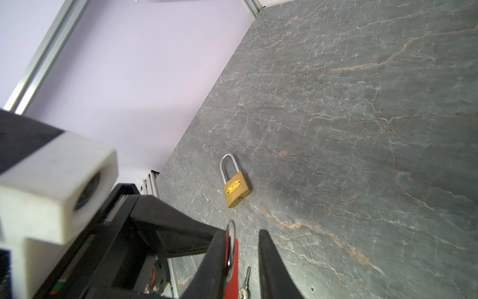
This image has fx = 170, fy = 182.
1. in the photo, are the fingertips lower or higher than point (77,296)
The fingertips are higher in the photo.
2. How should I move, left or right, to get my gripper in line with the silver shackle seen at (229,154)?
I'd say left.
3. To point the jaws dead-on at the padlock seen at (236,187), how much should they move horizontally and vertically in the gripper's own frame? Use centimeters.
It's 0.7 centimeters left and 13.2 centimeters down.
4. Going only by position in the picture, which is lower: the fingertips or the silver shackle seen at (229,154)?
The fingertips are lower in the picture.
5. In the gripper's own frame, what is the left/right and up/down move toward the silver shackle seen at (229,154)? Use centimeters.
Go 2.3 centimeters left and 11.0 centimeters down.
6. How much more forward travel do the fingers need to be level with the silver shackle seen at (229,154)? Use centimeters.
The silver shackle seen at (229,154): 28.0 centimeters.
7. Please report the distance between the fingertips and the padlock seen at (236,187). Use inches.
Around 9.3 inches, I'd say.
